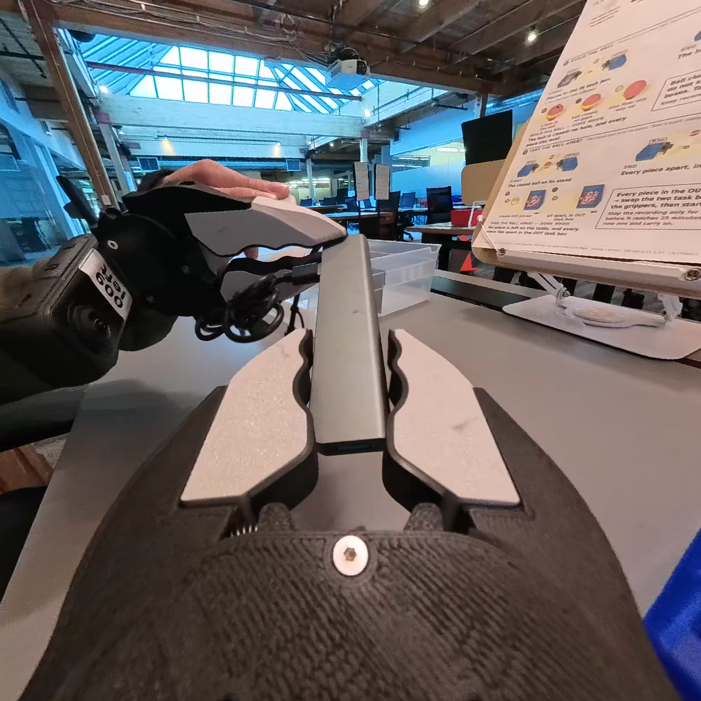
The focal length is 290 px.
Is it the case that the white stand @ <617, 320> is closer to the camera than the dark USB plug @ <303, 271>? no
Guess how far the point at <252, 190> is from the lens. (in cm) 18.8 cm
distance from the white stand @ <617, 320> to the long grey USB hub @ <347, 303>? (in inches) 18.8 in
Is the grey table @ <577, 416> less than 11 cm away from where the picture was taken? no
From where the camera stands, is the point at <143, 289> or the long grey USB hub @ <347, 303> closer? the long grey USB hub @ <347, 303>
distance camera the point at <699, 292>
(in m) 0.279 m
